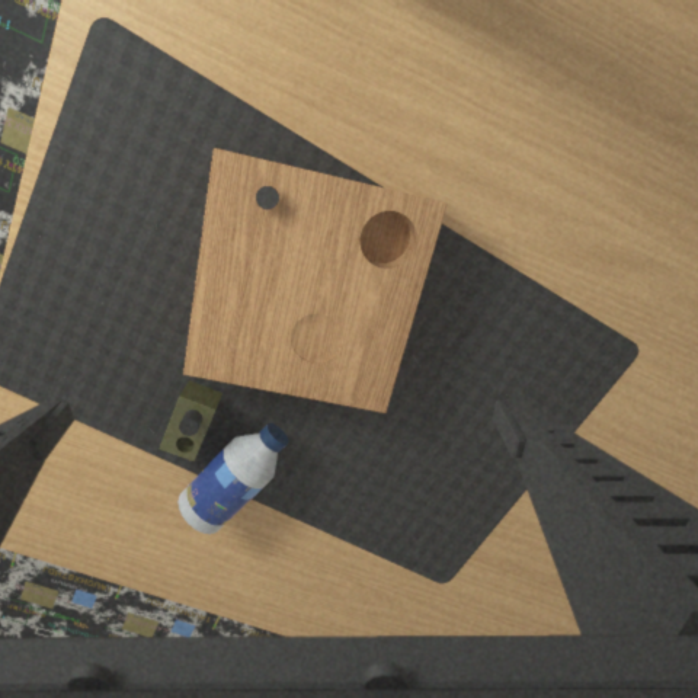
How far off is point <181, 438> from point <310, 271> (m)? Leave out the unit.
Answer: 0.235
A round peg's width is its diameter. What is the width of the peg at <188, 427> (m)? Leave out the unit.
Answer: 0.019
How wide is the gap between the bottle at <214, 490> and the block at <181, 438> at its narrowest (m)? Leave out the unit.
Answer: 0.017
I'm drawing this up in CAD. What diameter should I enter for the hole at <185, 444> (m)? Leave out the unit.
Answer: 0.019
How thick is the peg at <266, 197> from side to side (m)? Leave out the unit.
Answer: 0.019
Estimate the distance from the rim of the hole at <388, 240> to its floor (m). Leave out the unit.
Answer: 0.030
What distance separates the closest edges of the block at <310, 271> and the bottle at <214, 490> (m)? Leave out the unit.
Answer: 0.052
